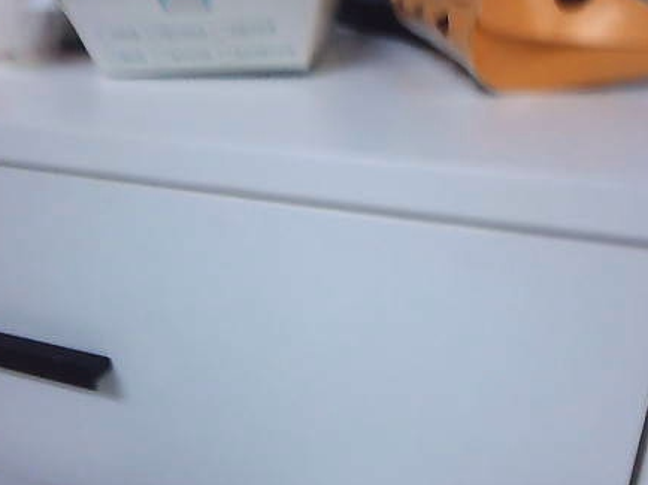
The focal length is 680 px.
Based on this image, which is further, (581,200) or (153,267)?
(153,267)

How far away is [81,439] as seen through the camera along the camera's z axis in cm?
34.4

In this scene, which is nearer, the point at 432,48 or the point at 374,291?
the point at 374,291

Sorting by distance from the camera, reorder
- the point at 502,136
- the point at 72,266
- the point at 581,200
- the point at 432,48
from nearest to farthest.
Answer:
the point at 581,200, the point at 502,136, the point at 72,266, the point at 432,48

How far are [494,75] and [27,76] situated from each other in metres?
0.23

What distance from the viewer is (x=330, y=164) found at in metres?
0.23

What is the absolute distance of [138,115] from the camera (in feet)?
0.92

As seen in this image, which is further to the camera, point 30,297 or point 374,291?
point 30,297

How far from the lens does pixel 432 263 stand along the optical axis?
0.22 metres

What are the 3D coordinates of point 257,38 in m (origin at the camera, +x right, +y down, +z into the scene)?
(-0.031, -0.096, 0.323)

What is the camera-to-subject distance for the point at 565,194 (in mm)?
201

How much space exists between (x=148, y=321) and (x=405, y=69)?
178 millimetres

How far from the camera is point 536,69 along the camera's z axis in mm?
286

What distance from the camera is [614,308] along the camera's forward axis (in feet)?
0.68

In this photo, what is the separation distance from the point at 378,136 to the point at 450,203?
0.143ft

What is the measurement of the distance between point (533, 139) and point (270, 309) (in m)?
0.11

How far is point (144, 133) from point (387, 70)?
14.1 cm

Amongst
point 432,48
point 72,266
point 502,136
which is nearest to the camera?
point 502,136

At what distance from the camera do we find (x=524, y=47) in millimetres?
280

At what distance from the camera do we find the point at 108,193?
0.27 meters

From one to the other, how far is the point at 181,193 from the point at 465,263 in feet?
0.35

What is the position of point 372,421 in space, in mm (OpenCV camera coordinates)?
(19, 70, 264)

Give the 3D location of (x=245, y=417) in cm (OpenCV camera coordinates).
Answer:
(-3.4, 7.6, 29.1)
